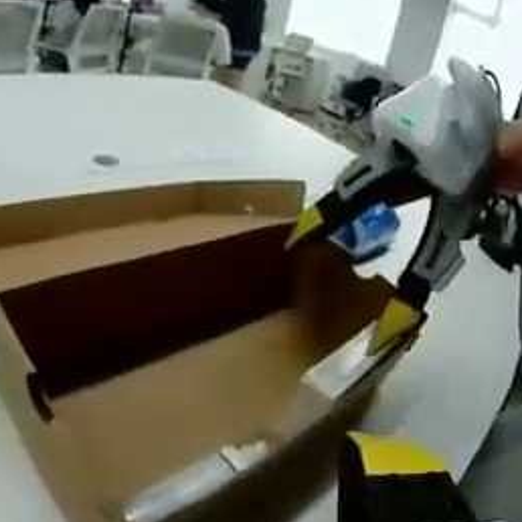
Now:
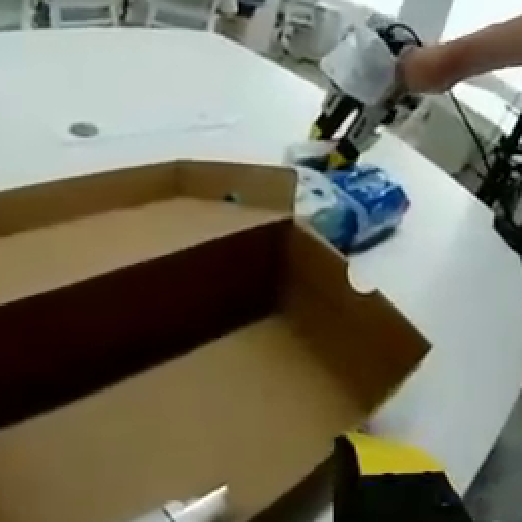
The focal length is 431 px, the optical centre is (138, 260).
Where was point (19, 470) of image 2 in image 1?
[73, 433]
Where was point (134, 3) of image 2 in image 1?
[129, 54]
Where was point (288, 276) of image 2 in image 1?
[297, 276]
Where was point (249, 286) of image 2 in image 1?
[266, 282]
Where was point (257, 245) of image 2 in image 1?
[271, 246]
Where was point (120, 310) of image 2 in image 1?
[162, 291]
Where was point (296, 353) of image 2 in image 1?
[309, 340]
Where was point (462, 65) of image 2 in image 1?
moved
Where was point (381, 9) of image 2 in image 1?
[368, 57]
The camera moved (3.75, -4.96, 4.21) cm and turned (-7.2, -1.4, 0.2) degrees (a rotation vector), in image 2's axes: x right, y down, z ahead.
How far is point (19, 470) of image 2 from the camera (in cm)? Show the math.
Match in image 1: (73, 433)
Lens distortion: too large to triangulate
Estimated depth ~ 23.4 cm
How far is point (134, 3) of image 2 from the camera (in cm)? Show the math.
Match in image 1: (129, 54)
Lens distortion: too large to triangulate
Estimated depth ~ 313.6 cm
